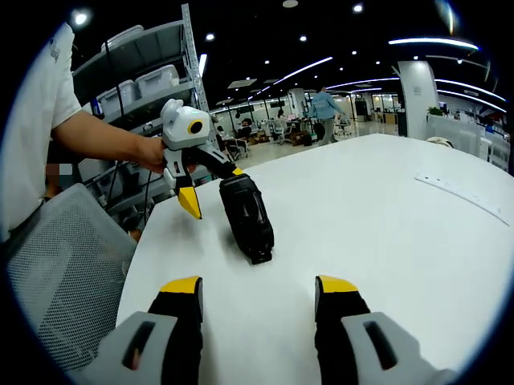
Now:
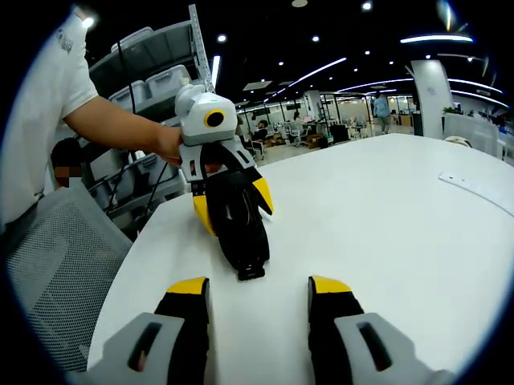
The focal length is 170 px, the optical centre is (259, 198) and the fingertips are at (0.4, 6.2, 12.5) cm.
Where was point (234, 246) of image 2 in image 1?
[246, 240]
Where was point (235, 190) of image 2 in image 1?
[239, 193]
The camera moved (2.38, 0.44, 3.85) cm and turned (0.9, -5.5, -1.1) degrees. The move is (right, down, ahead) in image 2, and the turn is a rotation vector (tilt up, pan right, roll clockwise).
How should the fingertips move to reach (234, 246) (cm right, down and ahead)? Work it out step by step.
In image 1: (246, 240)
Lens distortion: small
Corrected for the turn = (246, 240) rotated by (-0.9, 5.5, 1.1) degrees = (261, 243)
Disparity in x = 261 - 234 = 27 px
Pixels from centre = 261 - 259 = 2 px
Depth = (focal length * move right - pixels from centre * move ahead) / disparity = (170 * 2.38 - 2 * 3.85) / 27 = (404.6 - 7.7) / 27 = 396.9 / 27 = 14.7 cm
Right of the camera: about -2.3 cm
Down from the camera: about 4.3 cm
Offset = (right, down, depth) - fingertips = (-2.3, 4.3, 14.7) - (0.4, 6.2, 12.5) = (-2.7, -1.9, 2.2) cm
Would the fingertips close on that exact spot? no
